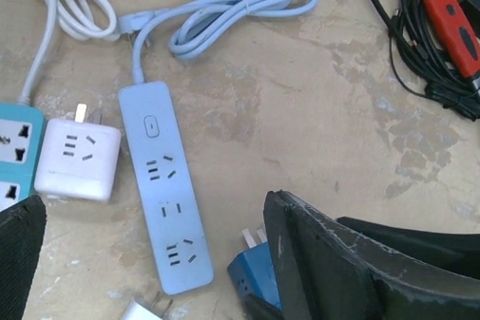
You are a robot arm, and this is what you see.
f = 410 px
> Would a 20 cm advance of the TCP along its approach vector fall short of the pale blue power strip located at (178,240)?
no
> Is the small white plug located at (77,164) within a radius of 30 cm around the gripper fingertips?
yes
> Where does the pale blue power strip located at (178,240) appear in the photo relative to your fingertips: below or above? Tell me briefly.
The pale blue power strip located at (178,240) appears below the fingertips in the photo.
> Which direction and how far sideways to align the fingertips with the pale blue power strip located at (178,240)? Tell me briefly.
Best guess: 0.4 cm right.
